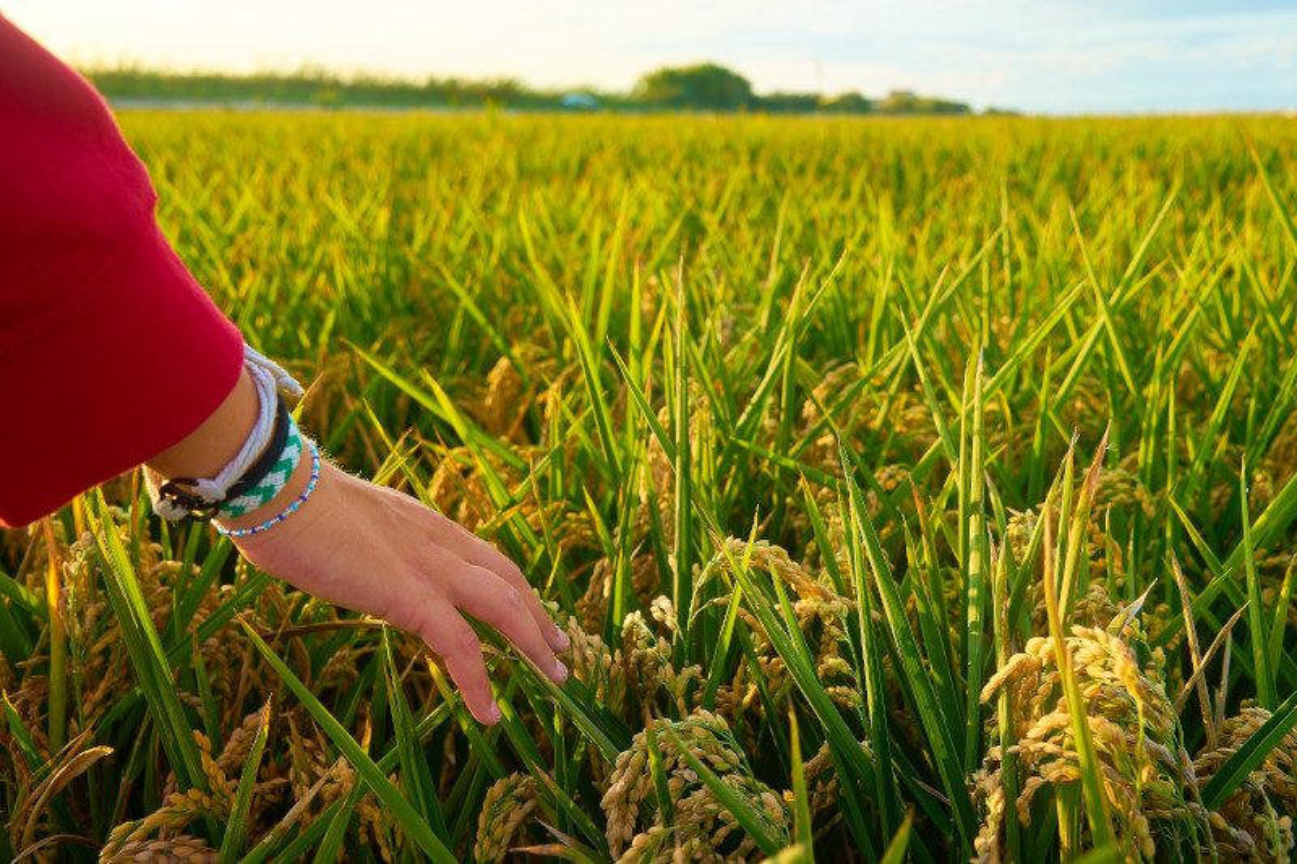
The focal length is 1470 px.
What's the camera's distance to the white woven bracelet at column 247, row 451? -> 59.1 centimeters
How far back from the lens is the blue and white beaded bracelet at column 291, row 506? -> 60.6 centimeters
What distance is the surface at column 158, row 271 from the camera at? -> 54.8 centimeters
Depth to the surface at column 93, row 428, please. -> 54.6 centimeters
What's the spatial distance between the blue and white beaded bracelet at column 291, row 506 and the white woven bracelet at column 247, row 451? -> 3.1 centimeters
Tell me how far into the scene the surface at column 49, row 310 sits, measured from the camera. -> 52.4 centimeters
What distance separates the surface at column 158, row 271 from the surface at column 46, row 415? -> 6.6 centimeters
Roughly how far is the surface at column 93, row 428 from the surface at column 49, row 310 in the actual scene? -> 4.8 centimeters
